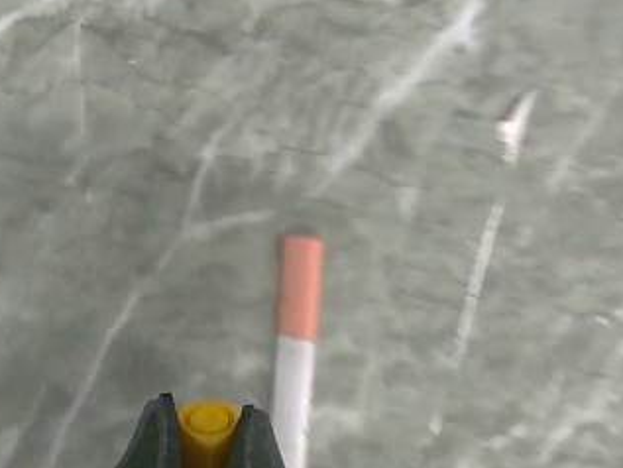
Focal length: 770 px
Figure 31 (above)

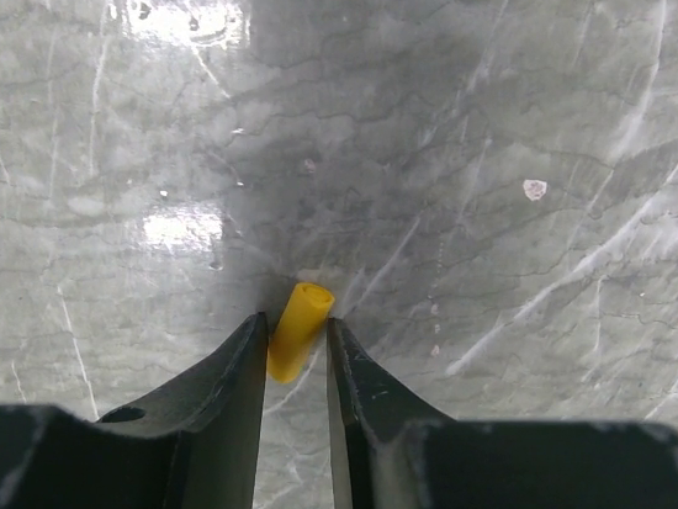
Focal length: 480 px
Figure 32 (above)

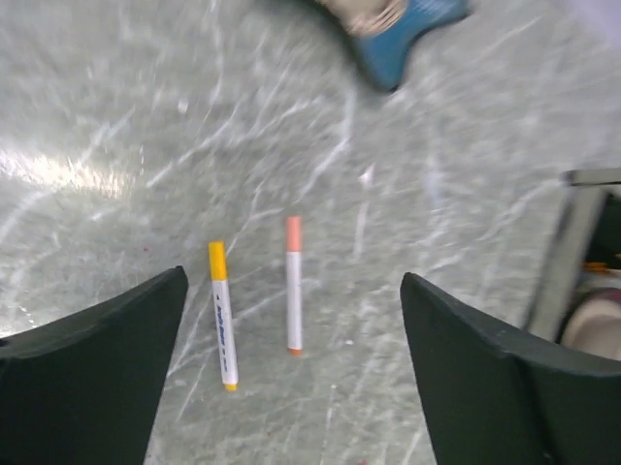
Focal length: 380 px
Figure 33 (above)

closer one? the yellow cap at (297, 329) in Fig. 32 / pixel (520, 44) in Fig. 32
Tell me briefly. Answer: Closer: pixel (520, 44) in Fig. 32
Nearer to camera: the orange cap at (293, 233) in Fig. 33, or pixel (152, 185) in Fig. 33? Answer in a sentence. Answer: Pixel (152, 185) in Fig. 33 is nearer.
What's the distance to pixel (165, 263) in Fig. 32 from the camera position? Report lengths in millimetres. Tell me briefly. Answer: About 140 mm.
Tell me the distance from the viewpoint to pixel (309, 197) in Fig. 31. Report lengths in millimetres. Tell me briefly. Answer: About 236 mm.
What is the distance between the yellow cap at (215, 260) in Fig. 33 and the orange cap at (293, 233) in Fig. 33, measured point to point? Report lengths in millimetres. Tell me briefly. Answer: Roughly 70 mm in a straight line.
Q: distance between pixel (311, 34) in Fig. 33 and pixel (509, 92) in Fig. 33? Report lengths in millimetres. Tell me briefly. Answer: Roughly 272 mm in a straight line.
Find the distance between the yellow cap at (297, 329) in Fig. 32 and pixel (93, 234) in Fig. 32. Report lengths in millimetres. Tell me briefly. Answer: About 65 mm apart.
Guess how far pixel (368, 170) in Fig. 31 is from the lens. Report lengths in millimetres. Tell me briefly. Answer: Somewhere near 246 mm.
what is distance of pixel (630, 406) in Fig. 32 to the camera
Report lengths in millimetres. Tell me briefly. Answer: Looks like 175 mm.
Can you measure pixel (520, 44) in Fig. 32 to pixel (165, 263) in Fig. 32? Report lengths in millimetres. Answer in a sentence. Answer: They're about 112 mm apart.
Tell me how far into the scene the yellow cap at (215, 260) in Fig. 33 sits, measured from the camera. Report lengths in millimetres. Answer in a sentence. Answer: The yellow cap at (215, 260) in Fig. 33 sits about 301 mm away.
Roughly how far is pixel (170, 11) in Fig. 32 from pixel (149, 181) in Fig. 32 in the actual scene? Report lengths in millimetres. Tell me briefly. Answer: approx 43 mm
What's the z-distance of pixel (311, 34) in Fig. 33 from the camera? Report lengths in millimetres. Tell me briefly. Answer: 335 mm or so.
